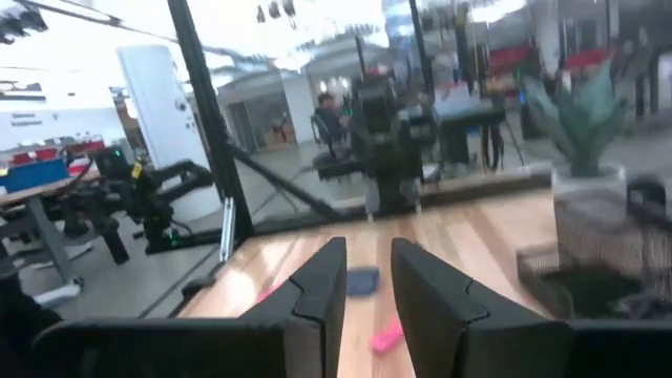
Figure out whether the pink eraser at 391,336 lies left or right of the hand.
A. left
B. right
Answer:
B
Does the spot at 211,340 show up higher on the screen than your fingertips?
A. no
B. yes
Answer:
A
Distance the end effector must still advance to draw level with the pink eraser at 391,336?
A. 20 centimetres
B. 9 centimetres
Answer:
A
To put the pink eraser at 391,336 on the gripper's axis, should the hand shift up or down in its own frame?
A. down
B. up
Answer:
A
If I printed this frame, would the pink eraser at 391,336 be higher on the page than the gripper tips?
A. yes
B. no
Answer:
B
